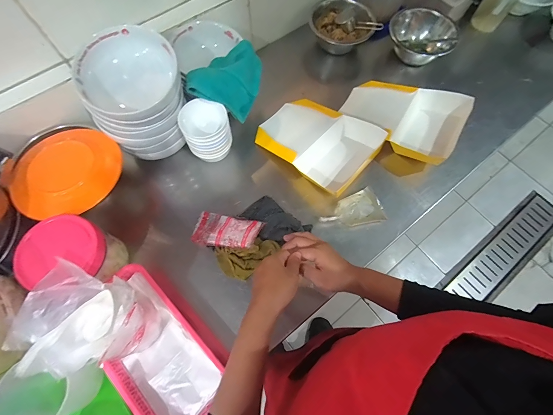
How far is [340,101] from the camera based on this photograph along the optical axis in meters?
0.747

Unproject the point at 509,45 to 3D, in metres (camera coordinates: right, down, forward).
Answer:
(0.640, -0.444, 0.767)

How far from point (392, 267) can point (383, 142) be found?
3.166 feet

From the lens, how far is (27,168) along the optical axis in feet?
1.629

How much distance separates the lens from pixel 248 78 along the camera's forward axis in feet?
1.853

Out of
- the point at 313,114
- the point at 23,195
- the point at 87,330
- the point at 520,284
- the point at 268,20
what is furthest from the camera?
the point at 520,284

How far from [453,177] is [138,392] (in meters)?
0.727

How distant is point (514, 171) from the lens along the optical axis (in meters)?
1.475

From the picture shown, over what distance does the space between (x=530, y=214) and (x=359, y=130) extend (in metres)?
1.314

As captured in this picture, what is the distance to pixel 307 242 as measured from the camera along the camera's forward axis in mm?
454

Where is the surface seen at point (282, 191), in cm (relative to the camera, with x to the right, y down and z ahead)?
(1.3, -3.4, 60.9)

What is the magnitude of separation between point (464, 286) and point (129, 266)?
140.0 cm

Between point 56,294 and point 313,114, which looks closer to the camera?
point 56,294

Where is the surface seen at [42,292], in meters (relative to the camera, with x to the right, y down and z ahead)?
(-0.302, 0.109, 0.360)

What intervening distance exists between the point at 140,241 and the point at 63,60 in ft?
1.219

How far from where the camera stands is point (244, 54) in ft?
1.791

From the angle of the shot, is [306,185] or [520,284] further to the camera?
[520,284]

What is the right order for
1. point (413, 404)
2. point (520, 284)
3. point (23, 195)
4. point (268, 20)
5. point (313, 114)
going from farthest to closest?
point (520, 284) → point (268, 20) → point (313, 114) → point (23, 195) → point (413, 404)

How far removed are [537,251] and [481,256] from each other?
0.859 feet

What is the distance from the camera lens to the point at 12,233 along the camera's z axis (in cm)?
48.0

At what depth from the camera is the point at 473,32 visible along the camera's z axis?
76.9 cm

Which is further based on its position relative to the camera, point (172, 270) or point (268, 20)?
point (268, 20)

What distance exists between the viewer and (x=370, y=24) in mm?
693
